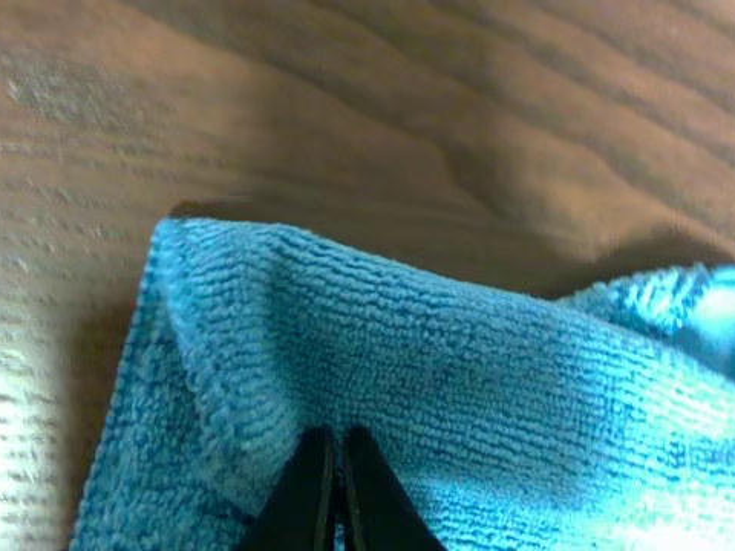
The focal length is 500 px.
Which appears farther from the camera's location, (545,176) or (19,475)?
(545,176)

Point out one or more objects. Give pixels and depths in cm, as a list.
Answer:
- table (296, 92): 9.3 cm
- cloth (449, 383): 9.8 cm

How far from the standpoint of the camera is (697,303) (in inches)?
4.96

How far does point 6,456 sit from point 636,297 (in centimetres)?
13.3

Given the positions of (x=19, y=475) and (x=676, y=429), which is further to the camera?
(x=676, y=429)

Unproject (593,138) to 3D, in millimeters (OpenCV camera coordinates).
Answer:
(53, -32, 120)

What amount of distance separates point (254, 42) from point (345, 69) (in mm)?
18

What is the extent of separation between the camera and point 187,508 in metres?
0.084

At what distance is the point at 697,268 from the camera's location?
0.131 meters

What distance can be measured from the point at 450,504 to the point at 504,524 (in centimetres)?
1.3

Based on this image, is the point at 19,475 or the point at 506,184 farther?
the point at 506,184

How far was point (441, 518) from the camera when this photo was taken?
0.100 metres

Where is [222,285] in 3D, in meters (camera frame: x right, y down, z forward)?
(-0.025, 0.002, 0.084)

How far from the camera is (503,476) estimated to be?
0.101 m

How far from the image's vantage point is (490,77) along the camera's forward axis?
0.356 feet

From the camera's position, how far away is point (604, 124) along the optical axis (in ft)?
0.397

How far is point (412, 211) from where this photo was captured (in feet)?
0.340

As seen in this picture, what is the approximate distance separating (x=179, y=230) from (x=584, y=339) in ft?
0.271
